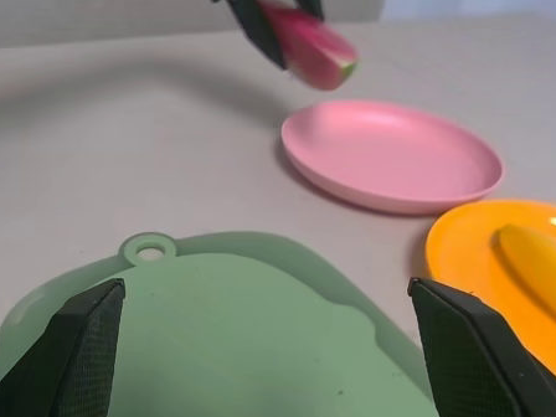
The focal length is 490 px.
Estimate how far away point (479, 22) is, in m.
0.863
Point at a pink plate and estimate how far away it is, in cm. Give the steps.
Location: (389, 158)
Edges: (282, 131), (497, 185)
Size in pixels = √((497 − 282)² + (185 − 131)²) = 222 px
Physical size ≈ 17.9 cm
Depth = focal length × physical size / size in pixels = 490 × 17.9 / 222 = 39.5 cm
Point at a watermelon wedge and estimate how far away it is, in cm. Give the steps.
Location: (320, 56)
Edges: (266, 15), (346, 77)
Size in pixels = √((346 − 266)² + (77 − 15)²) = 101 px
Physical size ≈ 8.5 cm
Depth = focal length × physical size / size in pixels = 490 × 8.5 / 101 = 41.2 cm
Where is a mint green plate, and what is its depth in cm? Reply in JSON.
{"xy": [262, 390], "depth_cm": 24.1}
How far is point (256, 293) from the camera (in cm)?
29.1
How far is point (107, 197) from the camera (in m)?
0.362
